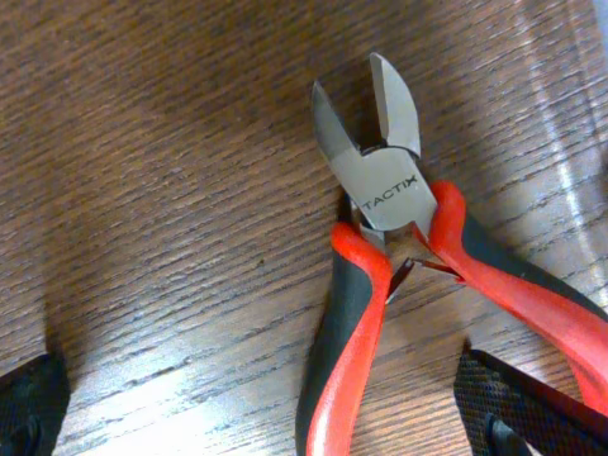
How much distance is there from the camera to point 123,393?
9.5cm

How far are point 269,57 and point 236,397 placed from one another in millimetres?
76

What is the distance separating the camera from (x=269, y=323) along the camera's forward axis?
9.2 cm

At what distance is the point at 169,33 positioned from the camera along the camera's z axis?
71 mm

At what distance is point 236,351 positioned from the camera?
0.309ft

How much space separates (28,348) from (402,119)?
0.095 metres

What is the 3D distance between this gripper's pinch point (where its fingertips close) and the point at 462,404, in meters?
0.047

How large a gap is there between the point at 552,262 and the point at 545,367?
0.090 feet

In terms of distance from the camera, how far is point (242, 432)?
0.334 ft

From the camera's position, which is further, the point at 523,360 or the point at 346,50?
the point at 523,360

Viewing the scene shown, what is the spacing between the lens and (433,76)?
0.255 ft

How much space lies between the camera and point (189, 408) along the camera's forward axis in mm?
98

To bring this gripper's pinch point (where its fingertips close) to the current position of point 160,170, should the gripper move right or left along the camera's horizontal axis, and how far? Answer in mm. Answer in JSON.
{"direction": "left", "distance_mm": 18}

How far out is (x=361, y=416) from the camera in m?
0.103

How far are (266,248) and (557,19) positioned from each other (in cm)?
6.8

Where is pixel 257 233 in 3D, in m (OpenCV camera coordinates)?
(-0.010, 0.001, 0.085)

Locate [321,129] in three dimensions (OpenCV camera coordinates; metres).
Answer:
(0.003, -0.018, 0.075)

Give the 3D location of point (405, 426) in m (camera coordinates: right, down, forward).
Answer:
(0.025, 0.049, 0.105)

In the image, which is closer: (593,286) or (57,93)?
(57,93)

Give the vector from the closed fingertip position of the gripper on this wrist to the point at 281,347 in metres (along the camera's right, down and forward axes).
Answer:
(0.005, -0.006, 0.000)

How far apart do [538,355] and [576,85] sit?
6.0 centimetres

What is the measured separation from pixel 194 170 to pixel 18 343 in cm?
6.0

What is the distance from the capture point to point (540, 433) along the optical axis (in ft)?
0.236
